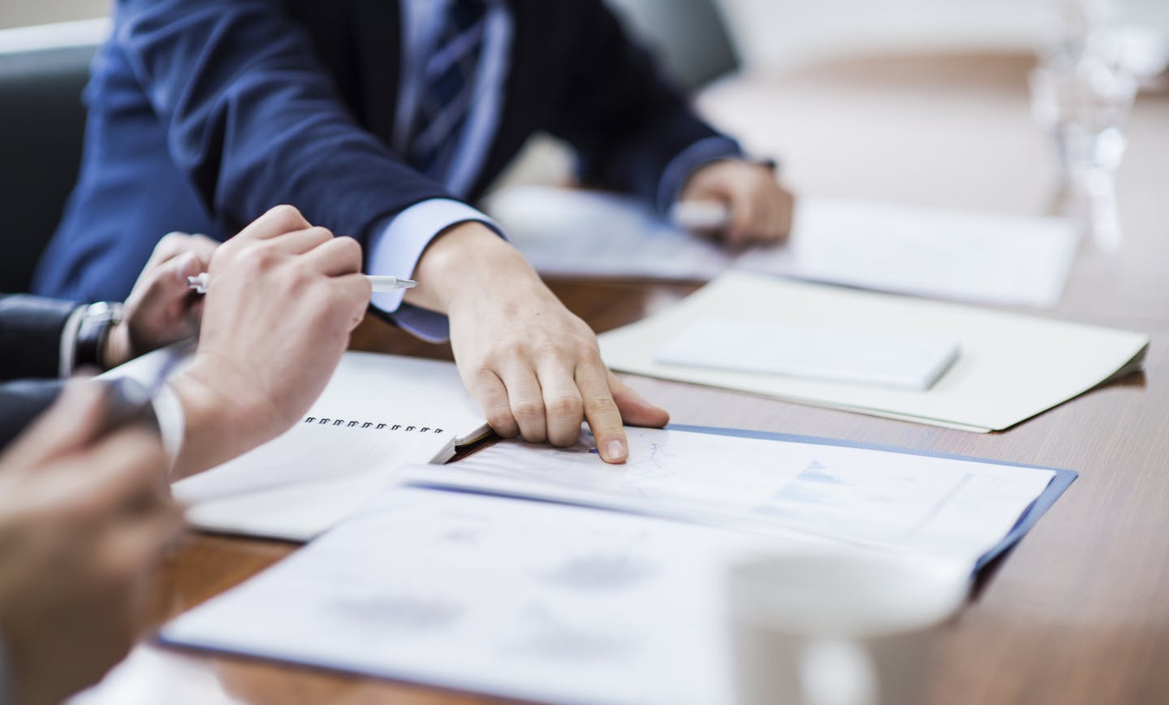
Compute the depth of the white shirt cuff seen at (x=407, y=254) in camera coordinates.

approximately 0.986 m

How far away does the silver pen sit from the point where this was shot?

approximately 0.912 m

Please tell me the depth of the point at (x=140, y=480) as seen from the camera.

approximately 0.637 m

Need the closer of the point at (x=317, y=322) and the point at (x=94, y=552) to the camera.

the point at (x=94, y=552)

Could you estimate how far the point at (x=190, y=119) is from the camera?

approximately 1.121 m

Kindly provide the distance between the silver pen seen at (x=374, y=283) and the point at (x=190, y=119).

approximately 0.277 m

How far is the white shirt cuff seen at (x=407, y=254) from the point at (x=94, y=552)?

approximately 0.395 m

